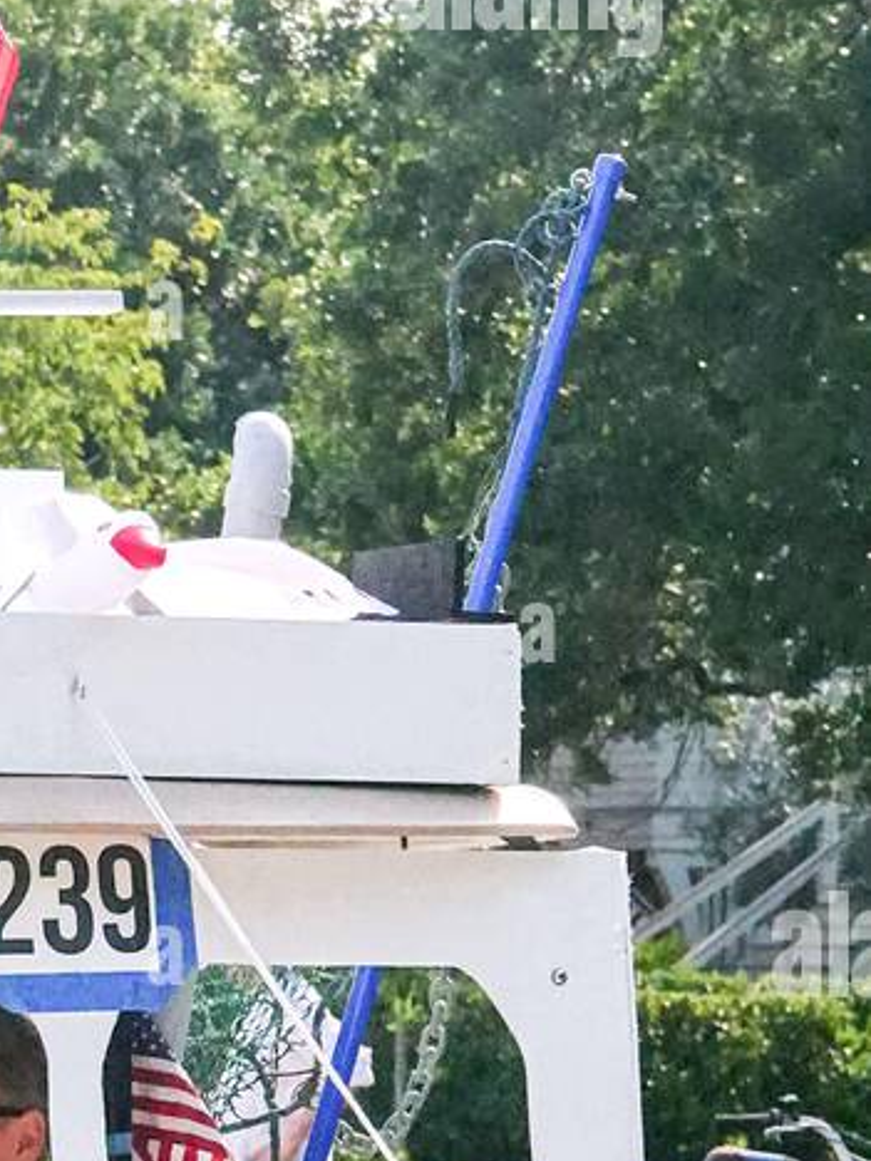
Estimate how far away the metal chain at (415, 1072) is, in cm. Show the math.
Edge pixels: (450, 975), (394, 1148)
Physical size ≈ 22.9 cm
Size in the image = √((450 - 394)² + (1148 - 975)²) = 182 px
Focal length ≈ 10220 px
Distance = focal length × physical size / size in the image = 10220 × 22.9 / 182 = 1285.9 cm
